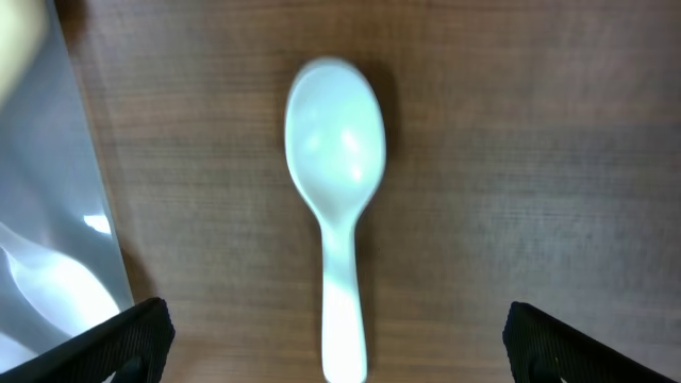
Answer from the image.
The gripper needs to line up with the white spoon near (334, 134); what side-to-side move does that take?
Left 1 mm.

My camera shows the white spoon near (334, 134); should I move up or down in this frame to point straight at it?
a. up
b. down
a. up

Give the along-axis distance from the fingertip plane to the white spoon near (334, 134).
a. 24 mm
b. 50 mm
c. 17 mm
d. 35 mm
d. 35 mm

